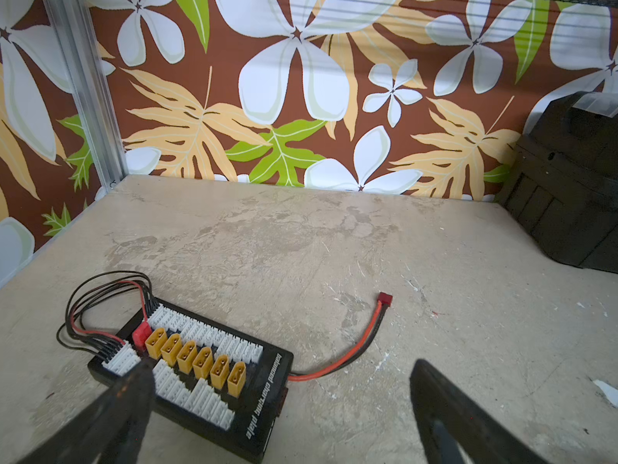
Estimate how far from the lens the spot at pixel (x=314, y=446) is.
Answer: 17.9 centimeters.
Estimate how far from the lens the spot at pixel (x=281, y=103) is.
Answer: 43.9 centimeters.
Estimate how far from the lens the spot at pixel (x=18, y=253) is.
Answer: 29.5 centimeters.
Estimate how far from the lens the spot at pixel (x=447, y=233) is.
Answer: 41.9 centimeters.
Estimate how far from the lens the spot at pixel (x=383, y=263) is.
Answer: 34.1 centimeters.
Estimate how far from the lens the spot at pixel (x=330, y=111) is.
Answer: 45.5 centimeters.
